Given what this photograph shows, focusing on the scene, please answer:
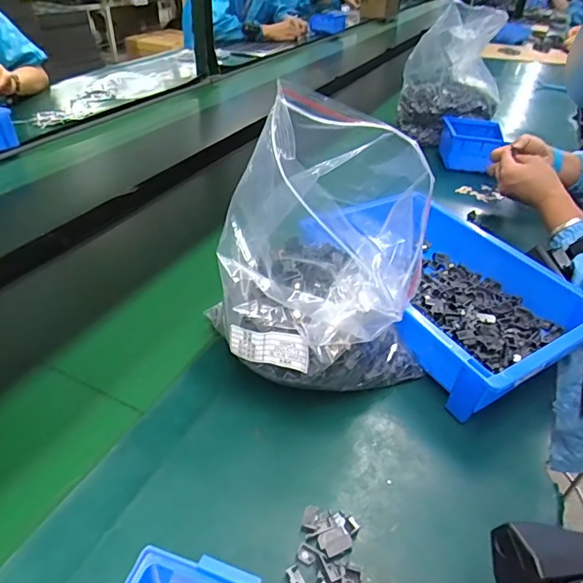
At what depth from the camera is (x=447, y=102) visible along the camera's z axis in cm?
96.8

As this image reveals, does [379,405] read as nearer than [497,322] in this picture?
Yes

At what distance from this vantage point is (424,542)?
368 millimetres

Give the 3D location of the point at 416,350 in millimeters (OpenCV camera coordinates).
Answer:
(130, 62, 490)

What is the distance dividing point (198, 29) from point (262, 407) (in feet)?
4.090

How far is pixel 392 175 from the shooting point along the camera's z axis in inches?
16.31

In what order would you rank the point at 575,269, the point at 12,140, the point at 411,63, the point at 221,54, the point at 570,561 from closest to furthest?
the point at 570,561 → the point at 575,269 → the point at 12,140 → the point at 411,63 → the point at 221,54

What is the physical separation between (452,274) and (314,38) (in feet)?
6.080

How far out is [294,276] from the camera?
1.497ft

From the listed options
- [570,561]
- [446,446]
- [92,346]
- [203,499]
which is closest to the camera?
[570,561]

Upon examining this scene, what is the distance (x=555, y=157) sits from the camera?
2.592 ft

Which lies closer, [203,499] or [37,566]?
[37,566]

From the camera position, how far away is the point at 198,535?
0.363 metres

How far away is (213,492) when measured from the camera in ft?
1.266

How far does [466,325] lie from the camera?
20.93 inches

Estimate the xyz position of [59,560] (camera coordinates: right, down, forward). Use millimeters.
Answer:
(-164, 191, 333)

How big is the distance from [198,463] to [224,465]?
2.2 centimetres

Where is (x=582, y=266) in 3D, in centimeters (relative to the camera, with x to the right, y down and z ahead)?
(37.2, -3.3, 60.2)

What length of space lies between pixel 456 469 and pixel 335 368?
0.144 m

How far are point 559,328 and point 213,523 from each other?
432 millimetres

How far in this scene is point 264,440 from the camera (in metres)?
0.415

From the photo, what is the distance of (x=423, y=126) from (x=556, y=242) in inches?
18.57
